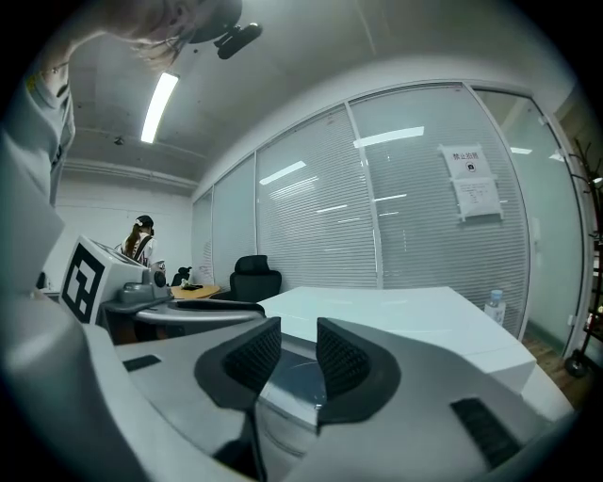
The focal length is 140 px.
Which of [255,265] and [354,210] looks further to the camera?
[255,265]

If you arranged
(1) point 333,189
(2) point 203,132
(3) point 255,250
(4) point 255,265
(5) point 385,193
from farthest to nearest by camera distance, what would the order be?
1. (2) point 203,132
2. (3) point 255,250
3. (4) point 255,265
4. (1) point 333,189
5. (5) point 385,193

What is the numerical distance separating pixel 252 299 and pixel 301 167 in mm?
1181

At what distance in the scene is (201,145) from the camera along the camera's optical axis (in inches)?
80.48

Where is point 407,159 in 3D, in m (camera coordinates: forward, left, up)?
(0.673, -0.646, 0.533)

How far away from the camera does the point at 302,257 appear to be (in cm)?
107.9

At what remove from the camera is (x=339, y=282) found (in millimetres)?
923

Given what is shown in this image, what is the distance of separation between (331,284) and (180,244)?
2.938 m

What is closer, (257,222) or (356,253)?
(356,253)

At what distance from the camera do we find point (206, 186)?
2.071 meters

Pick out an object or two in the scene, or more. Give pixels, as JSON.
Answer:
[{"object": "glass turntable plate", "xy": [299, 382]}]

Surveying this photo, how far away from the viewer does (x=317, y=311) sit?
260 millimetres

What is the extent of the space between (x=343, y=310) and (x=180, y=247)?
3.206m

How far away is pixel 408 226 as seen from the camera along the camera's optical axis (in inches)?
27.59

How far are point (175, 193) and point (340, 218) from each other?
324.5cm

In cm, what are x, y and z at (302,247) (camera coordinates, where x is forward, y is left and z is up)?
(107.9, -0.8, -0.5)

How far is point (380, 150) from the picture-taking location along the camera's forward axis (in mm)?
760

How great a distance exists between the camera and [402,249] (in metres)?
0.721
